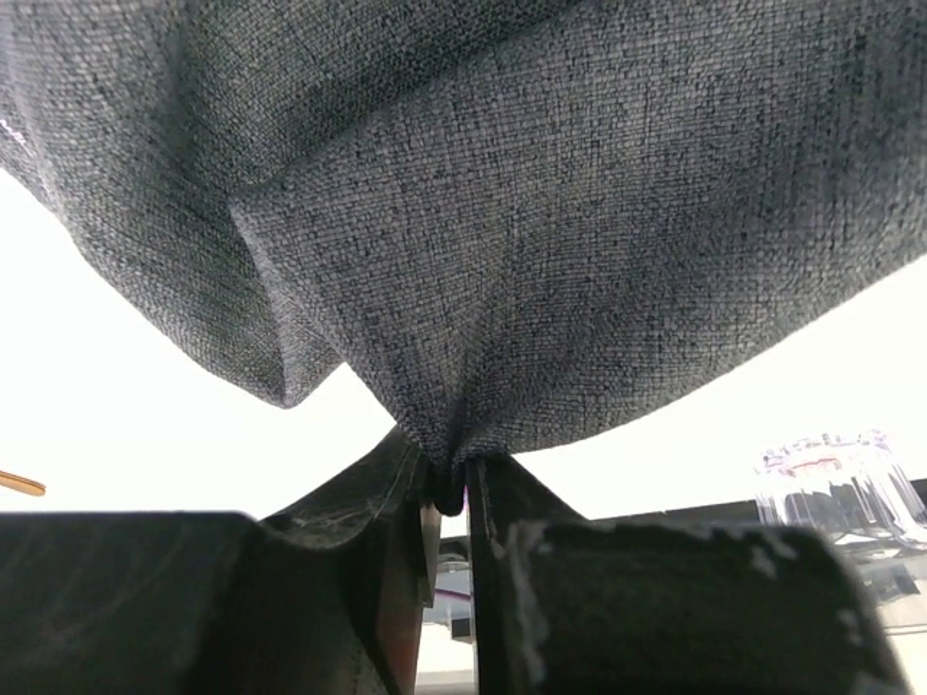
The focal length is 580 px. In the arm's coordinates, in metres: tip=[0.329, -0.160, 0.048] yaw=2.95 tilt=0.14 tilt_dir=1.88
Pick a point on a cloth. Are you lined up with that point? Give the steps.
Cloth: pixel (545, 213)
Going straight down, the gripper lands at: (443, 294)
Offset right in the image ≈ 0.020 m
Offset up in the image ≈ 0.059 m
Image right, in the arm's axes = (cos(yaw), sin(yaw)) = (cos(2.95), sin(2.95)) = (-0.982, 0.190)
Image up, in the arm's axes = (-sin(yaw), cos(yaw)) = (-0.190, -0.982)
Move = offset right · image right + offset up · image up = 0.020 · (-0.982, 0.190) + 0.059 · (-0.190, -0.982) = (-0.031, -0.054) m
New position = tip + move = (0.329, -0.160) + (-0.031, -0.054) = (0.298, -0.214) m
Distance to move = √((-0.031)² + (-0.054)²) = 0.062 m
Lined up (within 0.02 m)? 0.062 ≥ 0.02, so no
